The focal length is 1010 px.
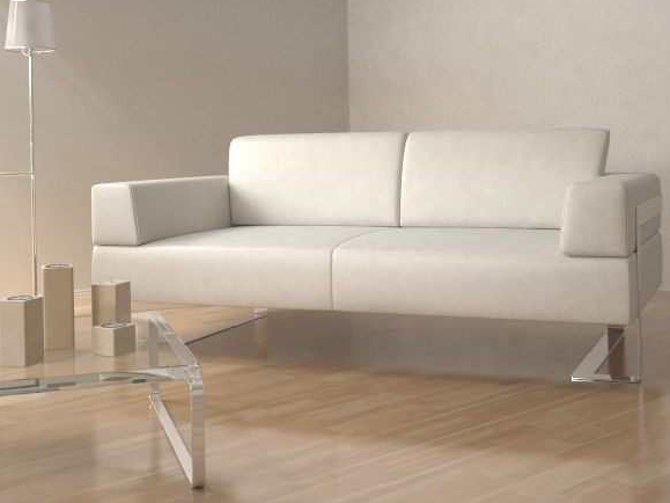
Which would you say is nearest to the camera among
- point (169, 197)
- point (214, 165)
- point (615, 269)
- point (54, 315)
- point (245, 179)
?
point (54, 315)

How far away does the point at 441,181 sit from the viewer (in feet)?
11.8

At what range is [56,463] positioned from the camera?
2.34 metres

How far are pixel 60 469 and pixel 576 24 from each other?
3493mm

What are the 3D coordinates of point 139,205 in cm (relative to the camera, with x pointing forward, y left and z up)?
(339, 65, 15)

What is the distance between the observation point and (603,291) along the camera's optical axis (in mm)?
2785

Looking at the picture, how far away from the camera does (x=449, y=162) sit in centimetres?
358

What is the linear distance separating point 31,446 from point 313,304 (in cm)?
98

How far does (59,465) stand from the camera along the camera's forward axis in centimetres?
232

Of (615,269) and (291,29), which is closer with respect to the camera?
(615,269)

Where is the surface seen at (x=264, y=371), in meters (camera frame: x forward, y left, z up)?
(3.19, 0.22, -0.37)

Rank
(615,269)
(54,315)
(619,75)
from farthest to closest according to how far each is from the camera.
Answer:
(619,75) > (615,269) > (54,315)

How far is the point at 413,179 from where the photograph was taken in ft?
11.9

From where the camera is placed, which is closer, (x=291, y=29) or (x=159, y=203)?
(x=159, y=203)

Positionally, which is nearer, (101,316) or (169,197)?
(101,316)

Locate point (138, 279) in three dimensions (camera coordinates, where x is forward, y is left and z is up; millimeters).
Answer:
(3383, 645, -89)

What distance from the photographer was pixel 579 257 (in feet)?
9.23

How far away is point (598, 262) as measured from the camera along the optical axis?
2786mm

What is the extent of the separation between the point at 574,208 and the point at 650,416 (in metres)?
0.59

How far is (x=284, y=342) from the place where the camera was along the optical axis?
365 cm

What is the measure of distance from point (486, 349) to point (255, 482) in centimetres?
145

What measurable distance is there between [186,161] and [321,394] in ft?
9.02

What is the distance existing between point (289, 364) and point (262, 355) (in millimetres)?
183
